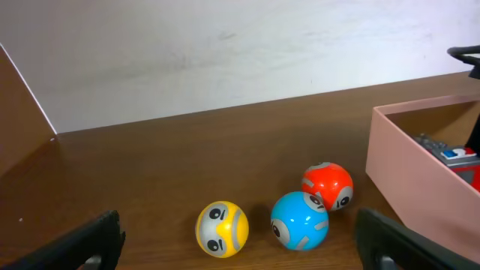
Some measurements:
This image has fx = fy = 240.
Q: Give me the range from the camera to the truck at [450, 153]. Measure in cm.
A: 25.6
Q: Relative to the hand, does the container at [420, 172] fall on the left or right?
A: right
Q: Does the truck at [450, 153] lie on the left-hand or right-hand side of the gripper?
A: right
Q: Can you tell how far the container at [420, 172] is from the camera (cm)?
A: 23.1
